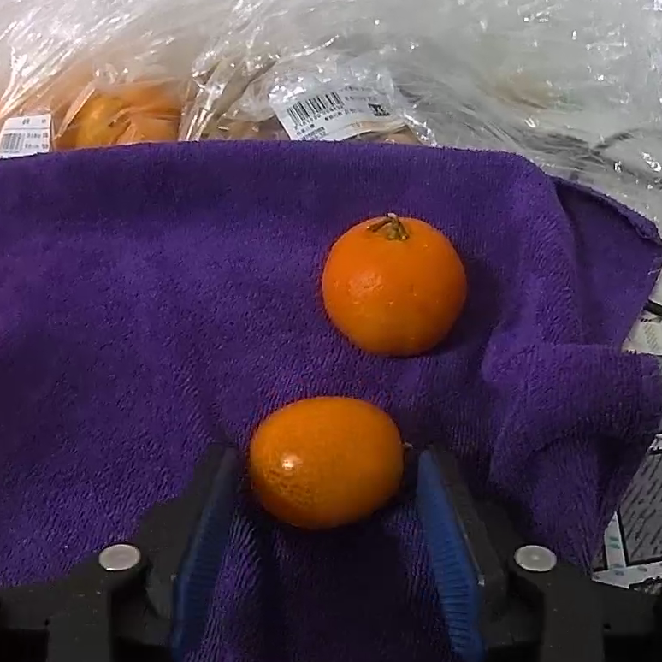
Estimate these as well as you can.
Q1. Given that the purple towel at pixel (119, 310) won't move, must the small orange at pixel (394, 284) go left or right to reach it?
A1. Left

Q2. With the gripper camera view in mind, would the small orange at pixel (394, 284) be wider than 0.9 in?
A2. Yep

